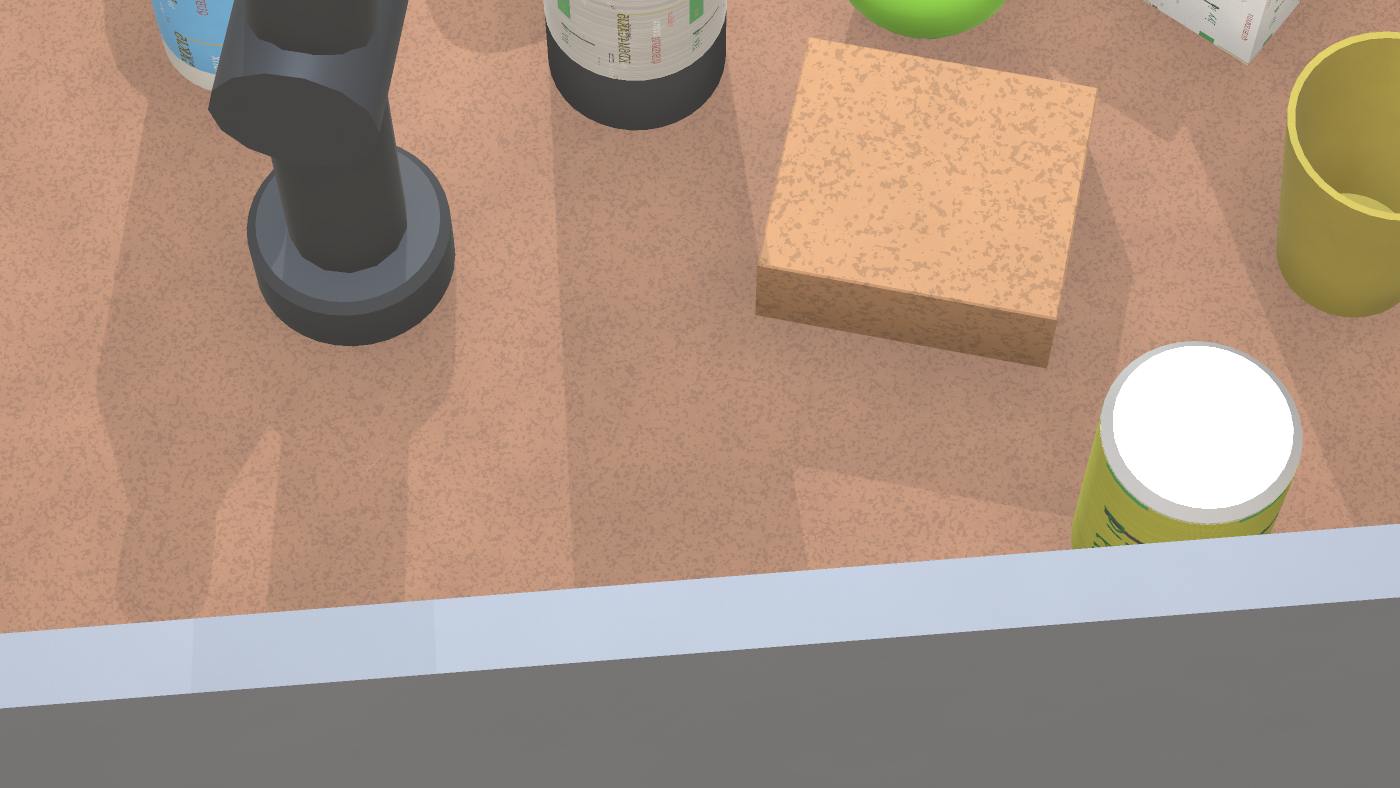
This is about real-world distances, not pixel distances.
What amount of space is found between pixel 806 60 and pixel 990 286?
127 millimetres

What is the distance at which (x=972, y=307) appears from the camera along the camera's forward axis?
4.155ft

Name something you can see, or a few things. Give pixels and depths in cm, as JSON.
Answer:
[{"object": "box", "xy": [926, 202], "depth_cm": 128.4}]

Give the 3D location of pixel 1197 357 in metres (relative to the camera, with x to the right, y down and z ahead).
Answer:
(0.184, -0.013, 1.180)

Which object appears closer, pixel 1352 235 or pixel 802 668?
pixel 802 668

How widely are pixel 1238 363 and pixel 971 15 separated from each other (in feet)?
0.743

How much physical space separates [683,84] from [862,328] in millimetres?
128

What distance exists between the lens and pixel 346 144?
1.165 m

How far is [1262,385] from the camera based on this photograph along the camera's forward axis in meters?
1.175

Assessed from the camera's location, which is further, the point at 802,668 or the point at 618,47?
the point at 618,47

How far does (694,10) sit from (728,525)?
20.7 centimetres

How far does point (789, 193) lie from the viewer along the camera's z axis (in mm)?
1286

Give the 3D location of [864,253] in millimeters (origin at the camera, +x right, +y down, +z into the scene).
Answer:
(66, -56, 1274)

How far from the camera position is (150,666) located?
31.40 inches

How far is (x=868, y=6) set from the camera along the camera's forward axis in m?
1.333

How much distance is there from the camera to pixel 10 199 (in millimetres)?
1335

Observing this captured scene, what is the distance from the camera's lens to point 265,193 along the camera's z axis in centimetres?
129.6
